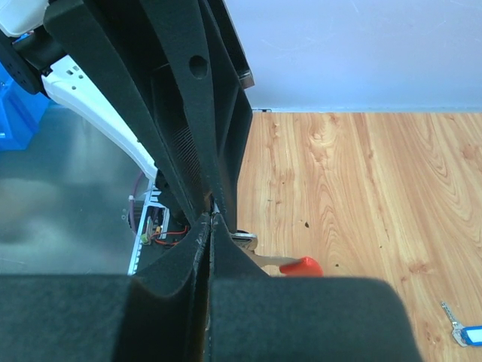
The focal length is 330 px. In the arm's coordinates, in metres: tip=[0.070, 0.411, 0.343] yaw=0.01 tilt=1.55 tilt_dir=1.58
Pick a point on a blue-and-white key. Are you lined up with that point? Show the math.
Blue-and-white key: pixel (481, 335)
Going straight down, the gripper lands at: (225, 358)
Error right in the image ≈ 0.317 m
Error up in the image ≈ 0.022 m
Image right, in the arm's axes = (cos(yaw), sin(yaw)) = (cos(0.01), sin(0.01)) = (1.000, 0.010)
Image up, in the arm's axes = (-sin(yaw), cos(yaw)) = (-0.010, 1.000)
Move = error right × image right + error up × image up = 0.317 × (1.000, 0.010) + 0.022 × (-0.010, 1.000) = (0.317, 0.025) m
New position = tip + move = (0.070, 0.411) + (0.317, 0.025) = (0.387, 0.436) m
Length of the move = √(0.317² + 0.025²) = 0.318 m
Lined up (within 0.02 m)? 0.318 ≥ 0.02, so no
